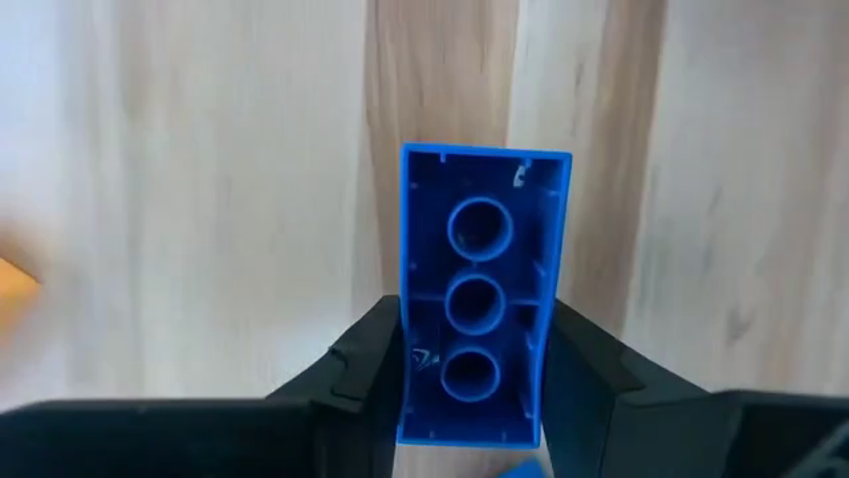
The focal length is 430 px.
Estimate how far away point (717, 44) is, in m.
0.133
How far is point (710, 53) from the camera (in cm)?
13.3
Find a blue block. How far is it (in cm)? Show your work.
Pixel: (484, 194)
Edges: (468, 445), (487, 147)
Span in the image = √((487 − 468)² + (445 − 147)²) = 299 px
True span ≈ 6.0 cm
Depth = focal length × true span / span in the image = 430 × 6.0 / 299 = 8.6 cm
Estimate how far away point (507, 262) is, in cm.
8.8
